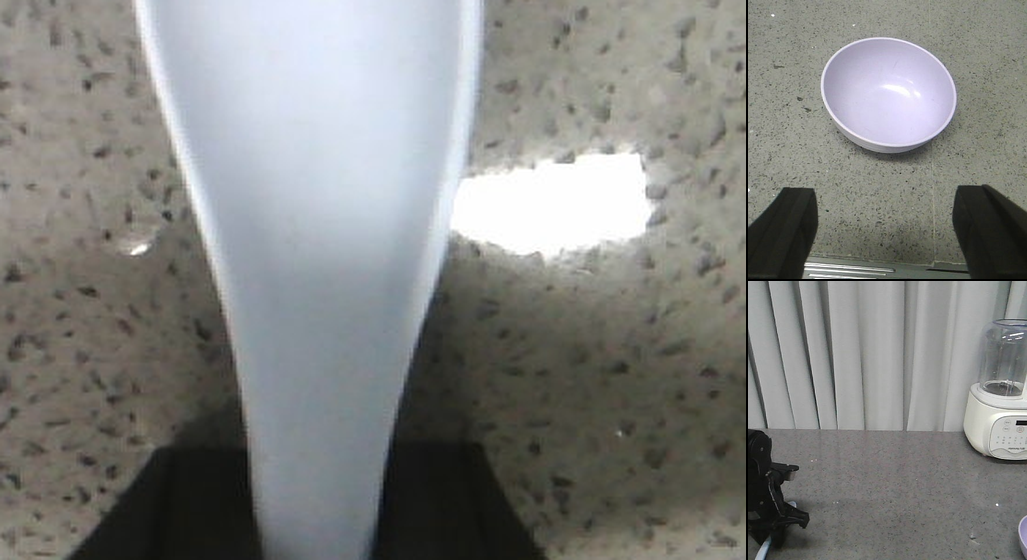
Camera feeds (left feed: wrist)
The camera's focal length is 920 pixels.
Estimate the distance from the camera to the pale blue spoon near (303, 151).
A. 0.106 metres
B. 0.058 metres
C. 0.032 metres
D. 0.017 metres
A.
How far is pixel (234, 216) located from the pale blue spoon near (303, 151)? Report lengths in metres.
0.011 metres
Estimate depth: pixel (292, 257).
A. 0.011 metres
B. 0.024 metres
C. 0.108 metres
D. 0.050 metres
C.
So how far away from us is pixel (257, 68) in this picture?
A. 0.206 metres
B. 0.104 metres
B.
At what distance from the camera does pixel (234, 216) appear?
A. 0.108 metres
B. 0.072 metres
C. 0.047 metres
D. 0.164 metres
A.
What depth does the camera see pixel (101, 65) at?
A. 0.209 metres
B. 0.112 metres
B.
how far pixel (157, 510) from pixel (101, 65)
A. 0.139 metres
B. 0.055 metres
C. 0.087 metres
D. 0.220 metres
B.
